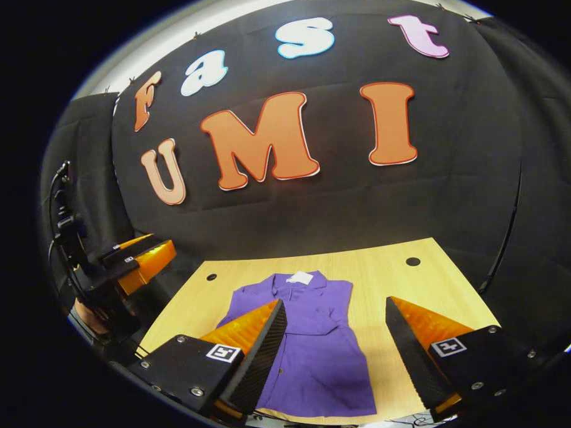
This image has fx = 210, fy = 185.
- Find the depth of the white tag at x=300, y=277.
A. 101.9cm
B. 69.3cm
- B. 69.3cm
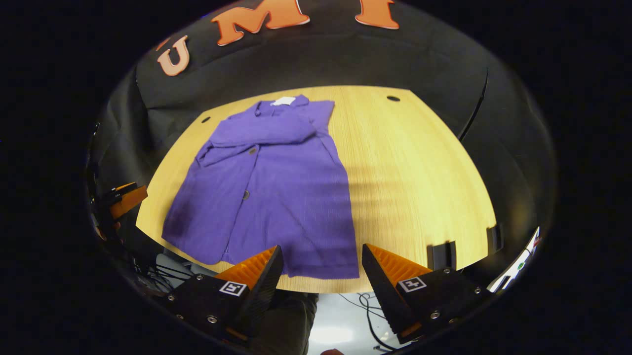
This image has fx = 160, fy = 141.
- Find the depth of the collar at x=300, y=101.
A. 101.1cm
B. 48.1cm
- B. 48.1cm
